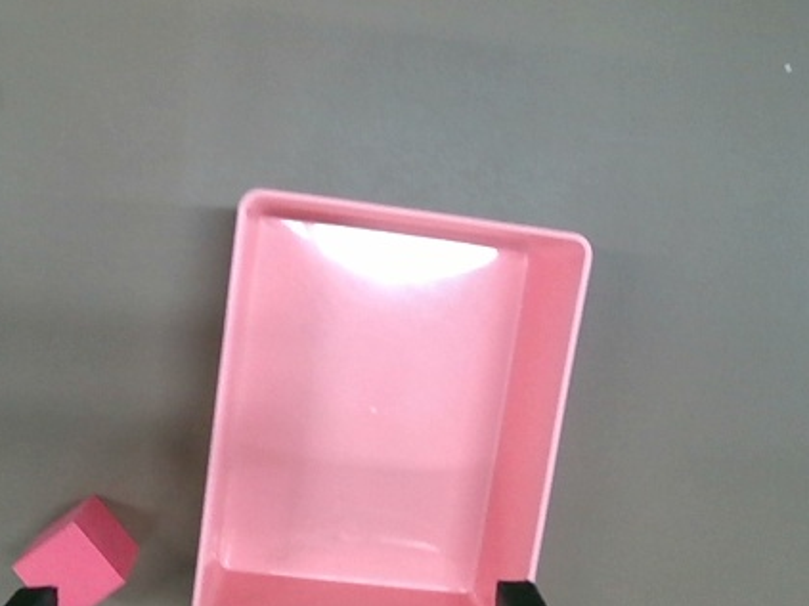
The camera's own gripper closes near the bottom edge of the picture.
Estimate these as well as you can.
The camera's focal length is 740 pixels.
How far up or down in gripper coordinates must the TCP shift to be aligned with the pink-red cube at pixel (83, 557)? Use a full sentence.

The up/down move of the end effector in its own frame that lines it up with the pink-red cube at pixel (83, 557) is 156 mm down.

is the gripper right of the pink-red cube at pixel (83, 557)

yes

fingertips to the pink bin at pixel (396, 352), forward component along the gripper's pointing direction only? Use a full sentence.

Looking down the gripper's axis, the fingertips are behind the pink bin at pixel (396, 352) by 439 mm.

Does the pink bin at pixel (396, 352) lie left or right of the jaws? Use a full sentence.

Measured against the claw, the pink bin at pixel (396, 352) lies right.

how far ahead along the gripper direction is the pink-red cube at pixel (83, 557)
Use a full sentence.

The gripper's remaining advance to be level with the pink-red cube at pixel (83, 557) is 370 mm.

